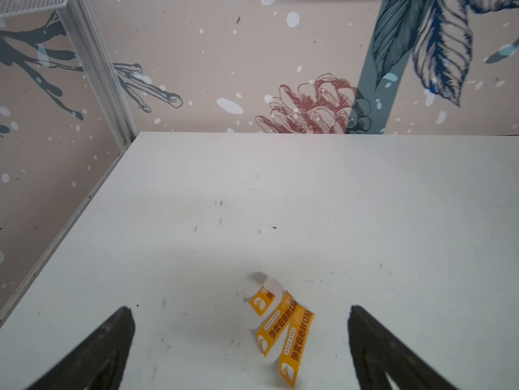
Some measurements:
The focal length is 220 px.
**Question:** Does reaching the orange label at (273, 328) mean moving the hand left or right? Reply in plain English.
**Answer:** The side of the gripper that the orange label at (273, 328) is on is the right.

